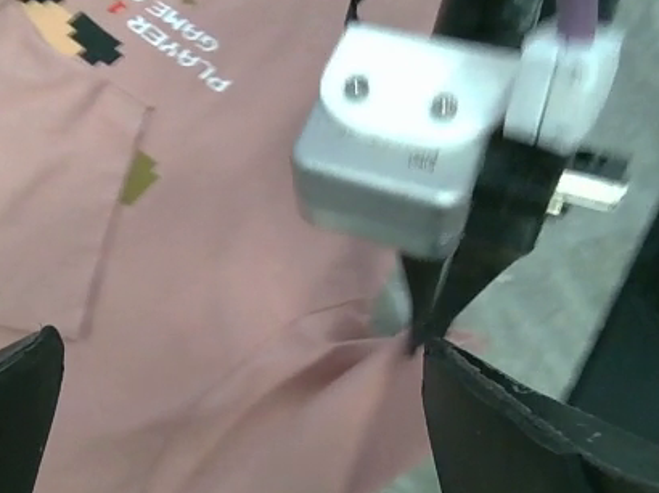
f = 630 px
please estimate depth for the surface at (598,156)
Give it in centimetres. 19.0 cm
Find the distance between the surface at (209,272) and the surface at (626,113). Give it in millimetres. 395 mm
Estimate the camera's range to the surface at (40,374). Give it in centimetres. 12.8 cm
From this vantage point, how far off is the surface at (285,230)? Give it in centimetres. 39.3 cm
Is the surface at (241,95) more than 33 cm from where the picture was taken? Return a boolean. True
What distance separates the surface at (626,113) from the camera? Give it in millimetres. 560 mm
